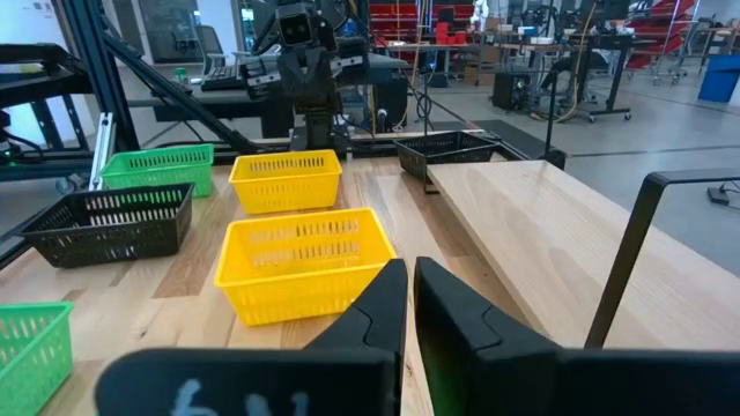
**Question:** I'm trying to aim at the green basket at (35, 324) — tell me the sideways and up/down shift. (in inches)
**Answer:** 11 inches to the left, 5 inches down

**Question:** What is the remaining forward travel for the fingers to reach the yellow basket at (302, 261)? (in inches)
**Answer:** 11 inches

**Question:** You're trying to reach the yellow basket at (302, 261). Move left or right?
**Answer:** Left

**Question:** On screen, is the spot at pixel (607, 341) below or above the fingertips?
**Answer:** Below

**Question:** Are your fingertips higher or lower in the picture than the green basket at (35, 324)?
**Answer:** Higher

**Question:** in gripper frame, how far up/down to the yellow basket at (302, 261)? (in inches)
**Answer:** 6 inches down

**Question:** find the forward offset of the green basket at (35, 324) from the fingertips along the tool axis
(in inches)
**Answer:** 5 inches

